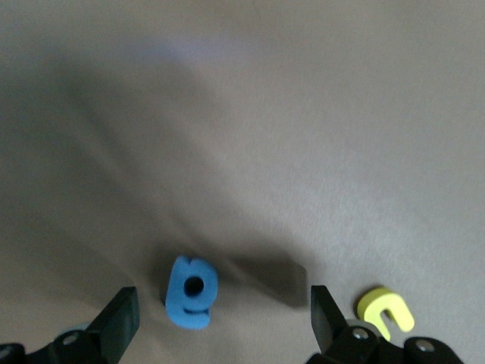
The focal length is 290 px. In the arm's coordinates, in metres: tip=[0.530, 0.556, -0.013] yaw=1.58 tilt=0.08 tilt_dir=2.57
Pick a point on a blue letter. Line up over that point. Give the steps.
Blue letter: at (191, 291)
Where the gripper would land: (224, 290)
Gap right in the image ≈ -0.017 m
Gap up in the image ≈ 0.006 m
Image right, in the arm's axes = (cos(yaw), sin(yaw)) = (cos(1.58), sin(1.58)) = (-0.009, 1.000)
Image up, in the arm's axes = (-sin(yaw), cos(yaw)) = (-1.000, -0.009)
Move = gap right * image right + gap up * image up = -0.017 * (-0.009, 1.000) + 0.006 * (-1.000, -0.009) = (-0.006, -0.017) m
New position = tip + move = (0.530, 0.556) + (-0.006, -0.017) = (0.524, 0.539) m
Length of the move = sqrt((-0.006)^2 + (-0.017)^2) = 0.018 m
Lined up before the move (within 0.02 m)? 0.018 < 0.02, so yes
